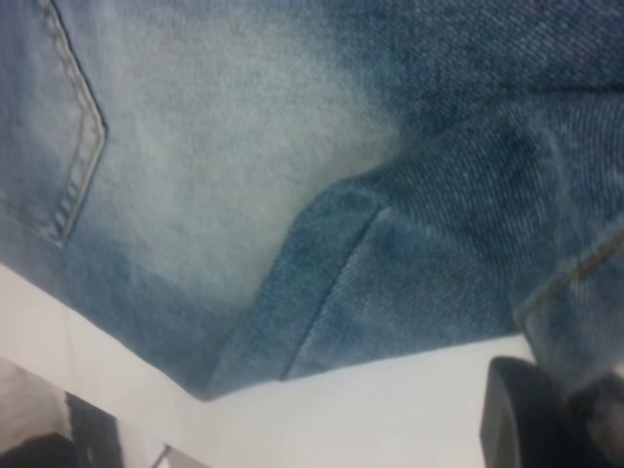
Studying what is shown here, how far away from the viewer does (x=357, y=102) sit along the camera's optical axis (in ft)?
0.49

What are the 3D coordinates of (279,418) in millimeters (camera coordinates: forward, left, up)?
(213, 10, -64)

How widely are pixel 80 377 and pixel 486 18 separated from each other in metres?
0.26

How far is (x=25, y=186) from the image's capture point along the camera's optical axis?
26.4 centimetres

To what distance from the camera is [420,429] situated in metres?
0.18

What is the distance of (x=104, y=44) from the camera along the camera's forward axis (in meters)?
0.20

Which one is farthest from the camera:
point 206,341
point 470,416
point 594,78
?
point 206,341

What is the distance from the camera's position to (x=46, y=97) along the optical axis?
230mm

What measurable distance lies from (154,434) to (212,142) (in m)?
0.15

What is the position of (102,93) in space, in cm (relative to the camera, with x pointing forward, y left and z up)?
(21.1, 7.2, 5.2)

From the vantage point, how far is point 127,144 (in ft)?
0.70

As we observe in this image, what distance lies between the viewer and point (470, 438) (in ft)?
0.55

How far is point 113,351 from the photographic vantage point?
27.2 centimetres

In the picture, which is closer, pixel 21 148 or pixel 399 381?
pixel 399 381

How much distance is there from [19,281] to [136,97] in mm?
155

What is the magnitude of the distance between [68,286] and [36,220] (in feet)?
0.11

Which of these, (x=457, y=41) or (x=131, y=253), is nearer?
(x=457, y=41)

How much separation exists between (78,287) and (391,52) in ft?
0.63

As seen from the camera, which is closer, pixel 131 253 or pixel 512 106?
pixel 512 106

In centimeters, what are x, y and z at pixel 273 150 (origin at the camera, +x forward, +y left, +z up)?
(17.3, 1.0, 2.6)

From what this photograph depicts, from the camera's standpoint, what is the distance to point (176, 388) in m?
0.25

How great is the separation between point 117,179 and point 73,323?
0.318 feet

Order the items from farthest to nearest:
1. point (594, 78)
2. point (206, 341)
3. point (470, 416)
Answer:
point (206, 341)
point (470, 416)
point (594, 78)
